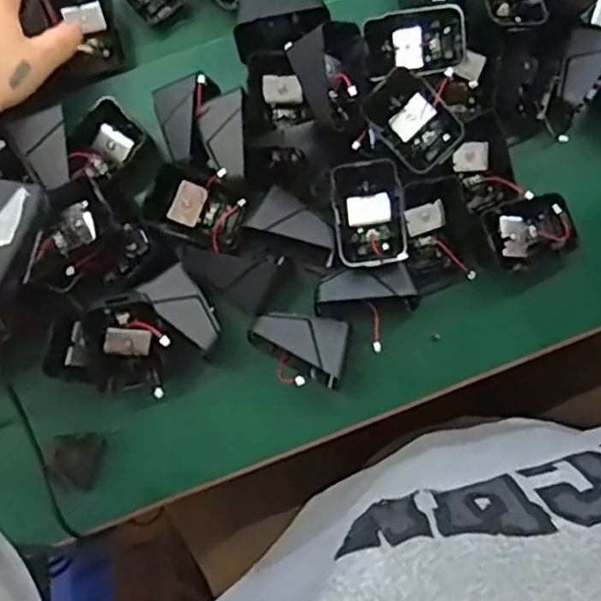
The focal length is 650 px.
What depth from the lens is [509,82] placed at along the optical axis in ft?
1.448

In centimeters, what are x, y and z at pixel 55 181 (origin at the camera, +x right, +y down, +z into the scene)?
(-16.3, -8.0, 43.2)

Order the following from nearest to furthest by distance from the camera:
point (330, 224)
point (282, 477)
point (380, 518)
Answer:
point (380, 518)
point (330, 224)
point (282, 477)

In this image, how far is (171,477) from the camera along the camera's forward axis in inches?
18.18

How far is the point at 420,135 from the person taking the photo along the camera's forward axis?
0.417 m

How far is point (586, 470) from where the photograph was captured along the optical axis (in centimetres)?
30.7

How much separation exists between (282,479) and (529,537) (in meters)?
0.284

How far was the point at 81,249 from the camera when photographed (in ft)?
1.400

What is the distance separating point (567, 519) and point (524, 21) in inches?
11.99

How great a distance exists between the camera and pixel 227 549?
571 mm

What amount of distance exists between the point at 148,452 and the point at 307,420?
0.109 meters

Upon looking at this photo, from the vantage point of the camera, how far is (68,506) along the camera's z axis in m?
0.447

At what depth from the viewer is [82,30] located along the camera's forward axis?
0.468m

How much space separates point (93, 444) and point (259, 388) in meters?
0.116

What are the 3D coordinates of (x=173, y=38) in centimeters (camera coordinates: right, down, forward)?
(-9.9, -20.5, 48.9)

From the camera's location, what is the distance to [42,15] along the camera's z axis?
17.39 inches

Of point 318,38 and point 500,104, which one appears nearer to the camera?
point 318,38

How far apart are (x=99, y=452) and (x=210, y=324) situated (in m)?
0.118

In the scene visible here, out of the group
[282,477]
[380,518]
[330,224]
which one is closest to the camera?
[380,518]

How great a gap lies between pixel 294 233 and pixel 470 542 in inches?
8.49

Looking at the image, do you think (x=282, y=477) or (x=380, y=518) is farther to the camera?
(x=282, y=477)

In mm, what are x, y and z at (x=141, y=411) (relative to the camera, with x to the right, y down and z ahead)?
(-108, 73, 467)

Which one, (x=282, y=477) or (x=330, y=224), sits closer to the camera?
(x=330, y=224)
